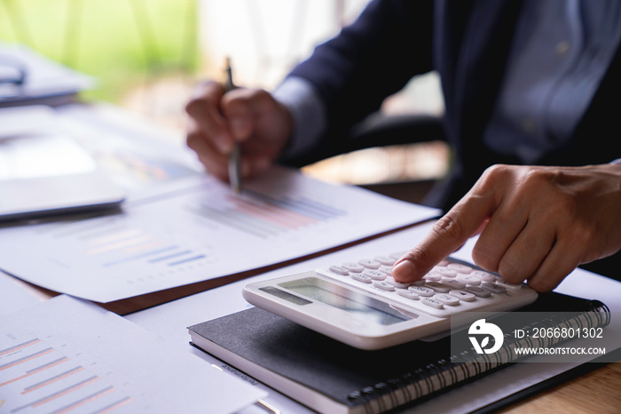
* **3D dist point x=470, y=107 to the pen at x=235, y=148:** 10 inches
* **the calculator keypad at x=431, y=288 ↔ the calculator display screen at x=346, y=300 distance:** 2 inches
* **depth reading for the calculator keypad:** 21 inches
